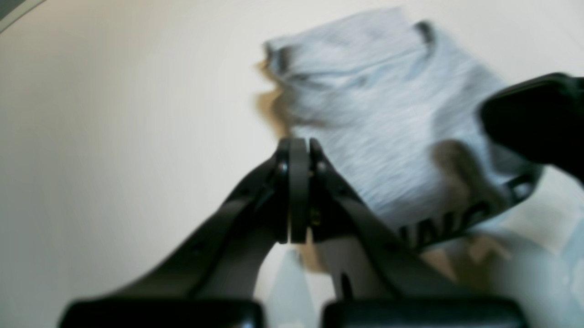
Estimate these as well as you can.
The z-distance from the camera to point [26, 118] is 11.5 inches.
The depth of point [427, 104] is 9.0 inches.
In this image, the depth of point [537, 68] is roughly 9.1 inches.
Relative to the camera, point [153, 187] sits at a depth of 9.1 inches.
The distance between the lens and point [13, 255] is 8.6 inches.
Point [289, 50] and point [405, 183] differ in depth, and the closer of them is point [405, 183].
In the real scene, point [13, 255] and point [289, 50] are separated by 12.7 inches, point to point.
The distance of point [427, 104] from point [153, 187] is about 10.5 inches.
